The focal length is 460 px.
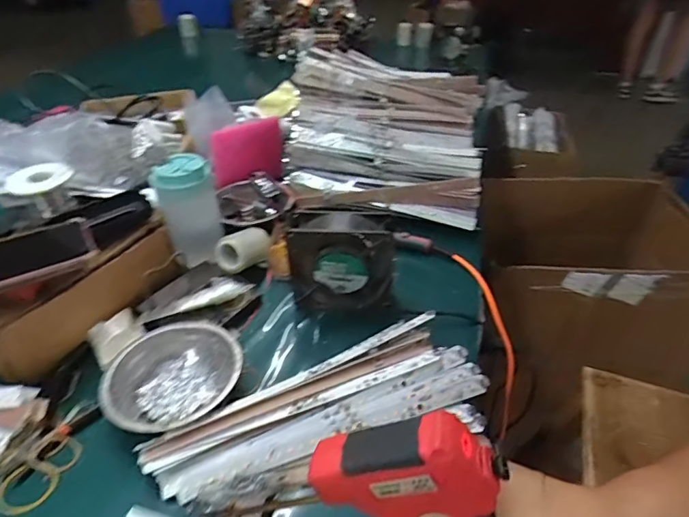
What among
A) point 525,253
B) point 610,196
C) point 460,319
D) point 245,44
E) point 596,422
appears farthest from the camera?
point 245,44

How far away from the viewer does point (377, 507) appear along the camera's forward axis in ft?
0.774

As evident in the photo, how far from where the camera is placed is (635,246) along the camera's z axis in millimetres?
1312

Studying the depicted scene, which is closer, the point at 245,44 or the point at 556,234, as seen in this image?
the point at 556,234

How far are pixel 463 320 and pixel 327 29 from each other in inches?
48.36

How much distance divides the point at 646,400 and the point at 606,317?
0.300 meters

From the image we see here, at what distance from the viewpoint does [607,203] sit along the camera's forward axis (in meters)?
1.206

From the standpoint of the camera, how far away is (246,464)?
0.396 meters

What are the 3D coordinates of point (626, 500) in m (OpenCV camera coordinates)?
(0.157, 0.135, 0.255)

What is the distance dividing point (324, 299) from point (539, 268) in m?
0.535

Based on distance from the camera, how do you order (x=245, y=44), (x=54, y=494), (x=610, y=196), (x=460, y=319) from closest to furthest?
(x=54, y=494) < (x=460, y=319) < (x=610, y=196) < (x=245, y=44)

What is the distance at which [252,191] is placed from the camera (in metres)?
0.724

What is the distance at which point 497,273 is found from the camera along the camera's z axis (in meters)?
0.932

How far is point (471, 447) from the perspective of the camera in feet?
0.734

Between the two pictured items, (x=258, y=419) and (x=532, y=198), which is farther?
(x=532, y=198)

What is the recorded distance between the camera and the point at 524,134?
1.790 m

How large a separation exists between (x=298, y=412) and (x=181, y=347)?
0.162 m

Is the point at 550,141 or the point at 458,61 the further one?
the point at 550,141

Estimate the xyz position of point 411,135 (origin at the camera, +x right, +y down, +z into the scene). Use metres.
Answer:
(0.106, -0.196, 0.731)

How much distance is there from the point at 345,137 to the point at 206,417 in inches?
18.52

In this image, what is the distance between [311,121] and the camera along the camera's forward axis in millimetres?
765

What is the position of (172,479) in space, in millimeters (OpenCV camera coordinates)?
(-146, 188, 390)

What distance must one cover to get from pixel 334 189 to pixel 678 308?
0.782m
